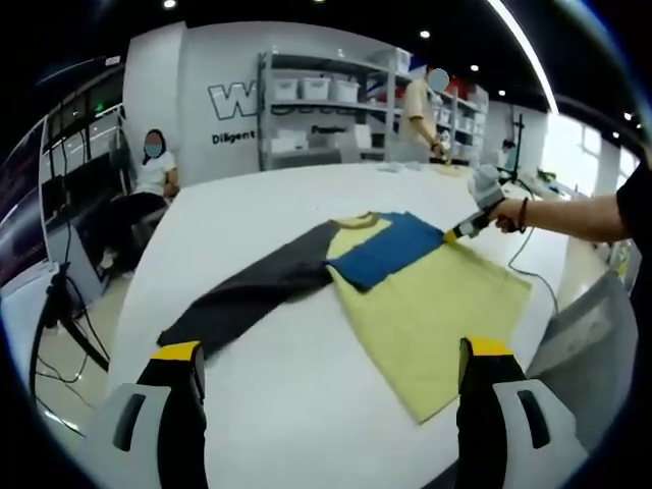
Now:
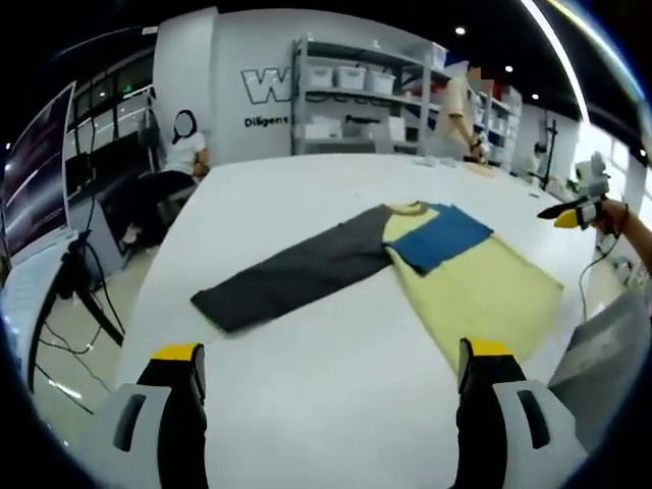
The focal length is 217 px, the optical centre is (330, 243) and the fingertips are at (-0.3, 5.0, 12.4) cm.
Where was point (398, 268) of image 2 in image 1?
[338, 287]
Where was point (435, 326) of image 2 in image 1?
[377, 344]
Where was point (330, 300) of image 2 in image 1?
[276, 323]
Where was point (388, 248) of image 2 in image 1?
[329, 266]
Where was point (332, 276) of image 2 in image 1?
[280, 297]
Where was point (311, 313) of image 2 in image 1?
[261, 337]
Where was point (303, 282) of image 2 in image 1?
[255, 304]
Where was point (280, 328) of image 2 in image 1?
[238, 353]
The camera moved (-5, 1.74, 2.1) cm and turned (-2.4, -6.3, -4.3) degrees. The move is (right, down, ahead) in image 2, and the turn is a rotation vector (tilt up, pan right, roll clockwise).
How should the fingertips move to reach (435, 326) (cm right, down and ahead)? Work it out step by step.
In image 1: (377, 344)
Lens distortion: too large to triangulate
Depth by eye ≈ 22.8 cm
Right of the camera ≈ 12.8 cm
Down from the camera ≈ 10.1 cm
Offset = (right, down, depth) - fingertips = (12.8, 10.1, 22.8) - (-0.3, 5.0, 12.4) = (13.1, 5.1, 10.4) cm
Between the fingers? no
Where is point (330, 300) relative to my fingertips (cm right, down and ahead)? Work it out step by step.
In image 1: (276, 323)
Lens distortion: too large to triangulate
Depth by eye ≈ 26.9 cm
Right of the camera = (x - centre x) * depth / focal length = (330 - 330) * 26.9 / 217 = 0.0 cm
Down from the camera = (y - centre y) * depth / focal length = (300 - 243) * 26.9 / 217 = 7.1 cm
Offset = (right, down, depth) - fingertips = (0.0, 7.1, 26.9) - (-0.3, 5.0, 12.4) = (0.3, 2.1, 14.5) cm
Between the fingers? no
